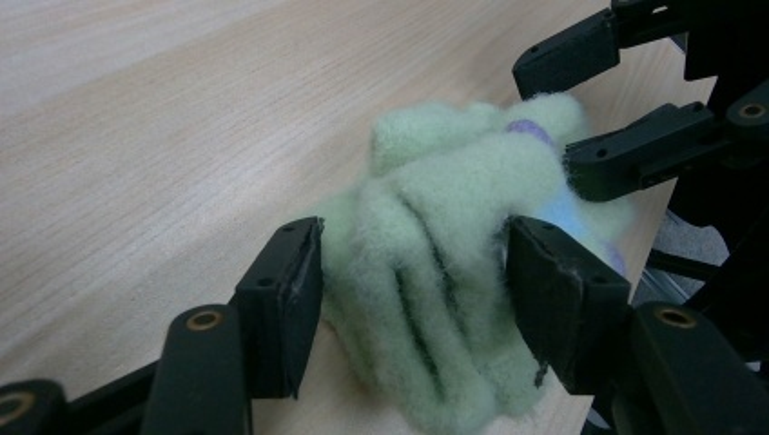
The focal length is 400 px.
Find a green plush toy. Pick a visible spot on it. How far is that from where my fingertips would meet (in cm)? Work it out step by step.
Where the fingertips would meet: at (418, 243), depth ≈ 11.4 cm
Green plush toy: at (465, 171), depth ≈ 9.2 cm
Forward = object depth - fingertip depth = 9.2 - 11.4 = -2.2 cm
Right of the fingertips ≈ 0.9 cm
Down from the fingertips ≈ -1.8 cm
Distance = √(forward² + right² + down²) = √((-2.2)² + 0.9² + (-1.8)²) = 3.0 cm
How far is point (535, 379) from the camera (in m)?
0.092
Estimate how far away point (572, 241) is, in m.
0.080
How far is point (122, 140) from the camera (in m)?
0.112
